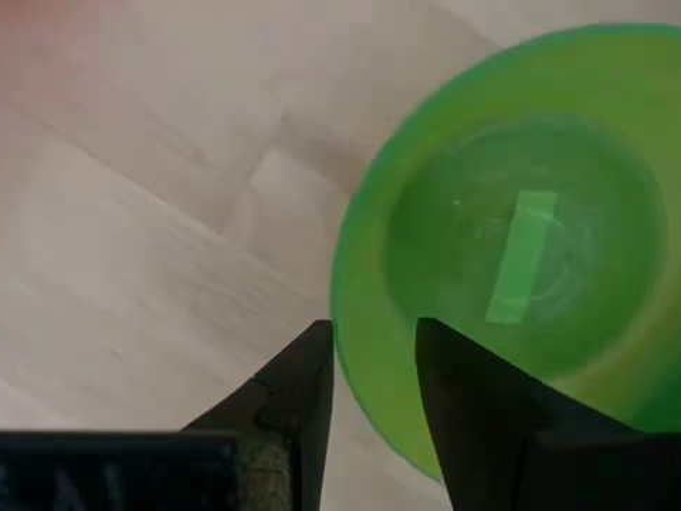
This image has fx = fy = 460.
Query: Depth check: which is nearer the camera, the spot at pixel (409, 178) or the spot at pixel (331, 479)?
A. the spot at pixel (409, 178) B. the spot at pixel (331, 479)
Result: A
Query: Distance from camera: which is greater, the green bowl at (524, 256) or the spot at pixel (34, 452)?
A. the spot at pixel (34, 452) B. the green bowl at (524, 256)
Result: B
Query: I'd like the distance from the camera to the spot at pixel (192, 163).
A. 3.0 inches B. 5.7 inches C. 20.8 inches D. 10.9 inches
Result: B
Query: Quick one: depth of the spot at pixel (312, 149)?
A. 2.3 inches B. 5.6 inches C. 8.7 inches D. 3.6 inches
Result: B
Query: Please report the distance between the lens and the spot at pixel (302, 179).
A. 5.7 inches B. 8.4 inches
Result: A
